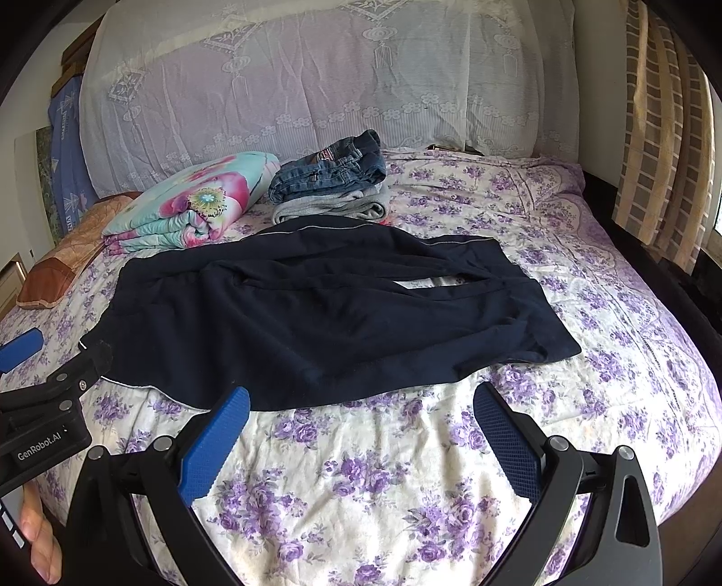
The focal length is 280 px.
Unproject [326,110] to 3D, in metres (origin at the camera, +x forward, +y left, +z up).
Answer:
(0.681, 0.108, 0.594)

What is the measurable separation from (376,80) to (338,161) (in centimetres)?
40.1

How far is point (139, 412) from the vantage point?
221 millimetres

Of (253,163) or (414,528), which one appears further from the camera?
(253,163)

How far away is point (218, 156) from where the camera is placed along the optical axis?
0.756 m

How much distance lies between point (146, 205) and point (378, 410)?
0.722 meters

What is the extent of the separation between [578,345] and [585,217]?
1.840 ft

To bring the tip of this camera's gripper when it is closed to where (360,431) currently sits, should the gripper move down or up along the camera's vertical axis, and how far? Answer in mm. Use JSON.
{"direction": "down", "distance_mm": 75}

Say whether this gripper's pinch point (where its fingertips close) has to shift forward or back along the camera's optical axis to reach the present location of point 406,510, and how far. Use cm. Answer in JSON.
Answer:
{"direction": "forward", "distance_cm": 4.2}

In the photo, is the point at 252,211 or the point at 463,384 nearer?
the point at 463,384

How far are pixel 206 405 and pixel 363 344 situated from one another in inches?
7.38

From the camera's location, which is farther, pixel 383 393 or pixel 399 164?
pixel 399 164

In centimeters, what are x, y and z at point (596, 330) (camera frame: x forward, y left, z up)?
(31.5, -36.2, -3.5)

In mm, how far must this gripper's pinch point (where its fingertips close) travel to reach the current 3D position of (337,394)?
126

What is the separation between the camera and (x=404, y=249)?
18.14 inches

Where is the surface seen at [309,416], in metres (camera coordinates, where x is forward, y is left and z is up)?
(0.246, 0.050, -0.104)

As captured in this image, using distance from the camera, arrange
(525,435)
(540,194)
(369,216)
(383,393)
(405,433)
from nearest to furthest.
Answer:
(525,435)
(405,433)
(383,393)
(369,216)
(540,194)

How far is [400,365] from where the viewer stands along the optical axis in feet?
0.862

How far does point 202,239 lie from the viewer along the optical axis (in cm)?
50.9

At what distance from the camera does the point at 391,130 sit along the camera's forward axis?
69.0 cm

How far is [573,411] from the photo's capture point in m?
0.224

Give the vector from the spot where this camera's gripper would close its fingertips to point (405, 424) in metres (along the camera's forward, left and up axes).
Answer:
(0.105, -0.038, -0.070)

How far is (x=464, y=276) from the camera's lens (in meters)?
0.418

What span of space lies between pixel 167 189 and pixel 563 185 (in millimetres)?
1140

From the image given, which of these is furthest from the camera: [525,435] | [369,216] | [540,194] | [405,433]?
[540,194]

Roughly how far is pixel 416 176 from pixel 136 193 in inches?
39.83

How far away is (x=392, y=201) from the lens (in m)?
0.651
